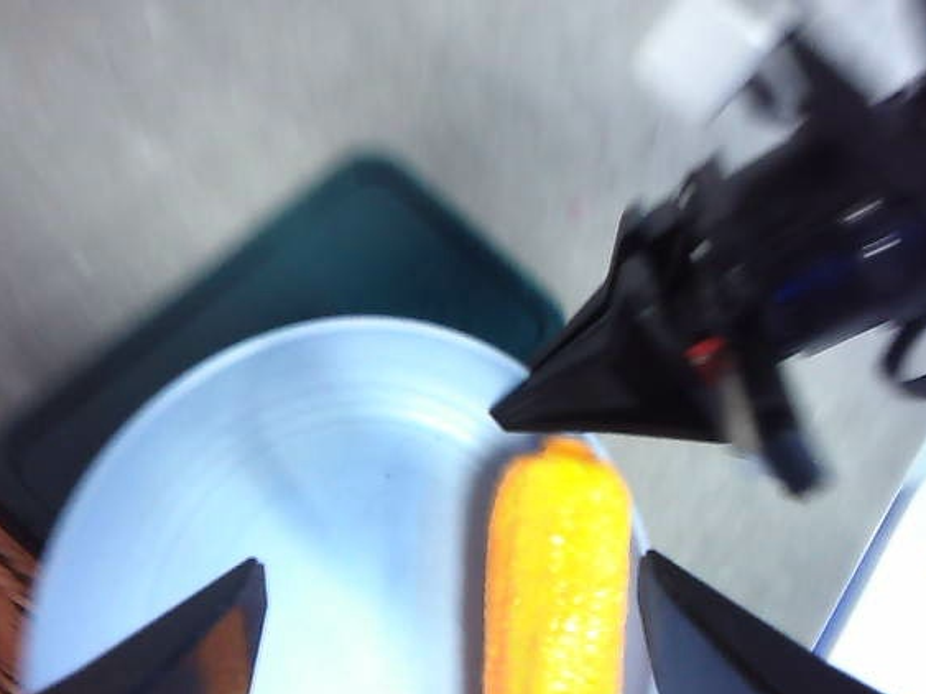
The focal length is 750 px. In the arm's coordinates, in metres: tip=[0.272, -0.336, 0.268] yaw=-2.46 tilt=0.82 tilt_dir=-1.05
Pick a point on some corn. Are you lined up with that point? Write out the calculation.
Corn: pixel (561, 522)
Where the gripper would land if lowered straight down: (386, 669)
Error right in the image ≈ 0.054 m
Error up in the image ≈ 0.044 m
Image right, in the arm's axes = (cos(yaw), sin(yaw)) = (cos(-2.46), sin(-2.46)) = (-0.777, -0.630)
Image up, in the arm's axes = (-sin(yaw), cos(yaw)) = (0.630, -0.777)
Move = error right × image right + error up × image up = 0.054 × (-0.777, -0.630) + 0.044 × (0.630, -0.777) = (-0.014, -0.068) m
Target = tip + move = (0.272, -0.336) + (-0.014, -0.068) = (0.258, -0.404) m
Length of the move = √((-0.014)² + (-0.068)²) = 0.069 m
Lined up (within 0.02 m)? 0.069 ≥ 0.02, so no
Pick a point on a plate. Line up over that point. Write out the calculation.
Plate: pixel (331, 451)
Where the gripper would land if lowered straight down: (386, 669)
Error right in the image ≈ -0.024 m
Error up in the image ≈ 0.076 m
Image right, in the arm's axes = (cos(yaw), sin(yaw)) = (cos(-2.46), sin(-2.46)) = (-0.777, -0.630)
Image up, in the arm's axes = (-sin(yaw), cos(yaw)) = (0.630, -0.777)
Move = error right × image right + error up × image up = -0.024 × (-0.777, -0.630) + 0.076 × (0.630, -0.777) = (0.067, -0.044) m
Target = tip + move = (0.272, -0.336) + (0.067, -0.044) = (0.339, -0.380) m
Length of the move = √(0.067² + (-0.044)²) = 0.080 m
Lined up before the move (within 0.02 m)? 0.080 ≥ 0.02, so no
